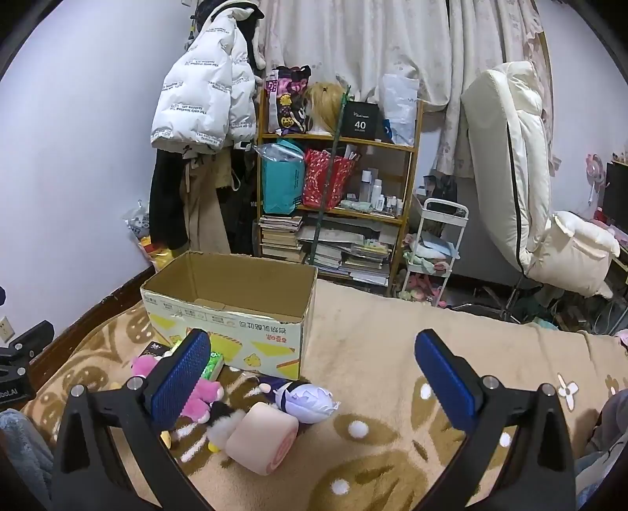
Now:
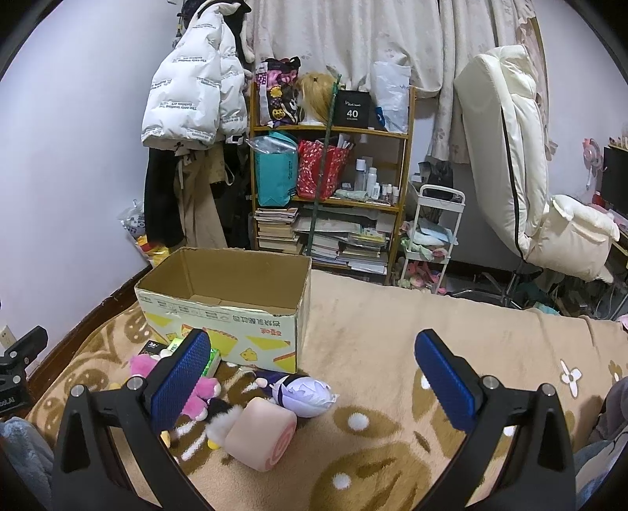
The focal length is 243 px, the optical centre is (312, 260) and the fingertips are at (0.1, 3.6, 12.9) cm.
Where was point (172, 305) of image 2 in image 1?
[178, 308]
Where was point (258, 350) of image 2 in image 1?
[262, 356]
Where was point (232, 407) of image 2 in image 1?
[235, 411]
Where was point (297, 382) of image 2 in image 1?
[300, 389]
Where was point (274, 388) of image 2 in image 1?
[277, 394]
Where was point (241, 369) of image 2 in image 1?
[244, 374]
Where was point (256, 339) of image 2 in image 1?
[261, 345]
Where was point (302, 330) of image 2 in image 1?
[306, 338]
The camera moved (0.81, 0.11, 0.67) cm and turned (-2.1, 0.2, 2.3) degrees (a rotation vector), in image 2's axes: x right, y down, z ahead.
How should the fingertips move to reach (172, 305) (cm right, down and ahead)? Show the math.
Match in image 1: (178, 308)
Lens distortion: too large to triangulate
Depth ≈ 27.8 cm
Right of the camera ≈ -18.5 cm
Down from the camera ≈ 5.9 cm
Offset = (right, down, depth) - fingertips = (-18.5, 5.9, 27.8) - (0.1, 3.6, 12.9) = (-18.6, 2.3, 14.9) cm
Between the fingers? no
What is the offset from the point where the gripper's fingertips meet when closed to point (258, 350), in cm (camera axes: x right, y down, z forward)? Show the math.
Match in image 1: (262, 356)
Lens distortion: small
With the camera's turn undone = (262, 356) rotated by (2.1, -0.2, -2.3) degrees = (265, 348)
Parallax in x = 265 - 258 = 7 px, too small to triangulate
Depth ≈ 29.4 cm
Right of the camera ≈ -7.1 cm
Down from the camera ≈ 11.6 cm
Offset = (right, down, depth) - fingertips = (-7.1, 11.6, 29.4) - (0.1, 3.6, 12.9) = (-7.2, 8.0, 16.5) cm
Between the fingers? no
